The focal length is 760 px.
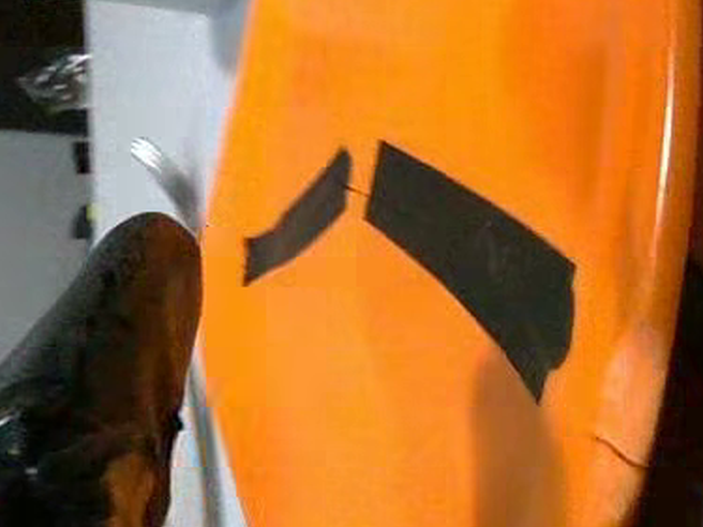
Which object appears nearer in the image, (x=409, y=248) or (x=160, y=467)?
(x=160, y=467)

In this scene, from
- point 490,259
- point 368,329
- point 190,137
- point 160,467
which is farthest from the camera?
point 190,137

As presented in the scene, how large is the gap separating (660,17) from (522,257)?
0.043 metres

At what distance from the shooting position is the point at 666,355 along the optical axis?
0.065 metres

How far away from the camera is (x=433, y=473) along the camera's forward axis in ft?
0.407

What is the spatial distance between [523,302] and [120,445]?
0.053m

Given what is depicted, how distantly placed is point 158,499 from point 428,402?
6.3 centimetres

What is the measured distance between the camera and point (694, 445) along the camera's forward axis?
2.61 inches

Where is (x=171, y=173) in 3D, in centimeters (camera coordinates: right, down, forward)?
(-8.6, -4.3, 35.6)

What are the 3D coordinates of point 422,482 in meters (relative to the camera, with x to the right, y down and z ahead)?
(0.011, 0.035, 0.127)

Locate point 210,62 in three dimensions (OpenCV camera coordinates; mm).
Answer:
(-63, -90, 331)

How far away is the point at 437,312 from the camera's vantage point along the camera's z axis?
12.6cm

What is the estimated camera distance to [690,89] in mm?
60

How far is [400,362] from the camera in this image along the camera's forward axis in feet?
0.457

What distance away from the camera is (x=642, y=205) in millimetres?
64

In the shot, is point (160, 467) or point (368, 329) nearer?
point (160, 467)

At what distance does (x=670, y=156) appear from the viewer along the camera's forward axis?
6.1 cm

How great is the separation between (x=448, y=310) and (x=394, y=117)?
1.77 inches

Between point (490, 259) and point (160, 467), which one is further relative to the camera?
point (490, 259)

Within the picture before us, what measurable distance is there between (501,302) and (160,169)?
0.274 m

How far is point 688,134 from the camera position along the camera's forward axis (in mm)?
61

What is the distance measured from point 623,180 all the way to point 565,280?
2.2 centimetres

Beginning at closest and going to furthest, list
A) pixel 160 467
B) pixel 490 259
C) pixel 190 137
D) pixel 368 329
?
1. pixel 160 467
2. pixel 490 259
3. pixel 368 329
4. pixel 190 137
